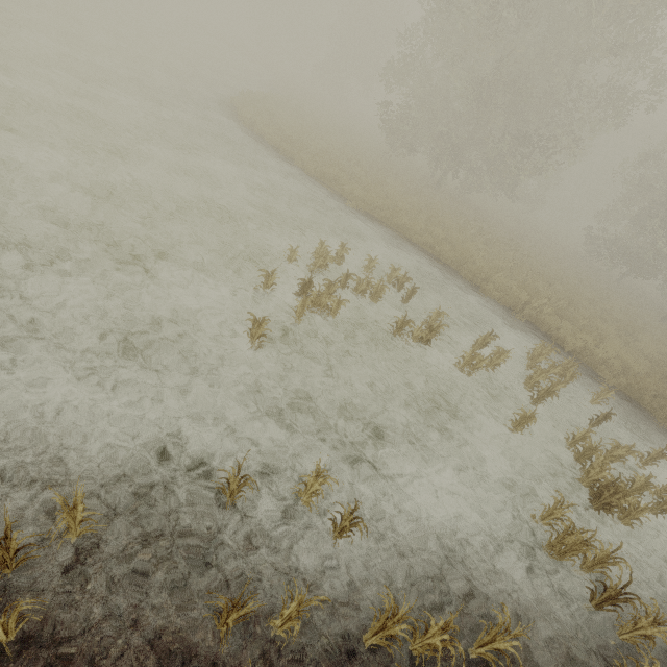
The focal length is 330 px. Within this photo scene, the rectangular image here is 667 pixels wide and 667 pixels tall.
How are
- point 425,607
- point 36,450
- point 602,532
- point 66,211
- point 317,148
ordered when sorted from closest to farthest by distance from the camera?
point 36,450, point 425,607, point 602,532, point 66,211, point 317,148

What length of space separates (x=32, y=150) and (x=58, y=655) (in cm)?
984

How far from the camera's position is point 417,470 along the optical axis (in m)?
5.23

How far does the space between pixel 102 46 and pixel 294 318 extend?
21.9 meters

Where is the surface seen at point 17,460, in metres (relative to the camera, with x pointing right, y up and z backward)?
(-3.07, -1.23, -3.24)

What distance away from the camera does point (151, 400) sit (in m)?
4.30

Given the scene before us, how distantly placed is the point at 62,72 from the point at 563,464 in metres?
19.9

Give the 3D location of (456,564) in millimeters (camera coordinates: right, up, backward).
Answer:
(1577, -2947, -4258)

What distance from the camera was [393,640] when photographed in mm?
3334

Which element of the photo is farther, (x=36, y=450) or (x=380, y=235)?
(x=380, y=235)

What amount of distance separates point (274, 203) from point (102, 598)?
34.7ft

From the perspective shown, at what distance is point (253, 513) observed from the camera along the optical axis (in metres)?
3.75

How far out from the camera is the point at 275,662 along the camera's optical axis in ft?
9.39

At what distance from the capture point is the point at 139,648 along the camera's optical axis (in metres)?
2.60

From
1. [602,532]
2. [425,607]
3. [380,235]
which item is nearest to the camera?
[425,607]

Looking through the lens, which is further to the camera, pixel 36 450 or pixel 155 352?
pixel 155 352

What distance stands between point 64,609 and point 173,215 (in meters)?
7.71

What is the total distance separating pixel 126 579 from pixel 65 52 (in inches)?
803

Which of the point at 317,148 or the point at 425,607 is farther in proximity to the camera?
the point at 317,148

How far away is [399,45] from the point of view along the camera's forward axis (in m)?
22.7

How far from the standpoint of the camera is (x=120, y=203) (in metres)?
7.59

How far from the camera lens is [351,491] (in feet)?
14.7

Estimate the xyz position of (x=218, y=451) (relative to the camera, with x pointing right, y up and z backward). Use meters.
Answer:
(-1.43, -1.47, -4.14)
